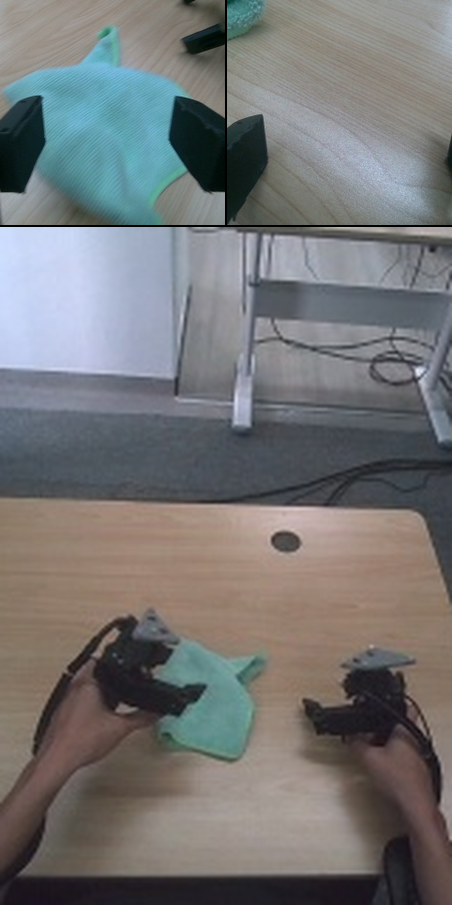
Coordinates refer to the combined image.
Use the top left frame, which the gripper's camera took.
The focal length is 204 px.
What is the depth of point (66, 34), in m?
0.24
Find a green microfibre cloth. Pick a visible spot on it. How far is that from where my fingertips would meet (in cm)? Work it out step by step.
Where the fingertips would meet: at (103, 103), depth: about 10.8 cm
Green microfibre cloth: at (107, 122), depth: about 18.8 cm
Ahead = object depth - fingertip depth = 18.8 - 10.8 = 8.0 cm
Right of the fingertips: about 0.7 cm
Down from the fingertips: about 1.4 cm
Total distance = sqrt(ahead^2 + right^2 + down^2) = sqrt(8.0^2 + 0.7^2 + 1.4^2) = 8.2 cm
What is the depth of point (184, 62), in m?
0.23
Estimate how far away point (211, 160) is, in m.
0.08
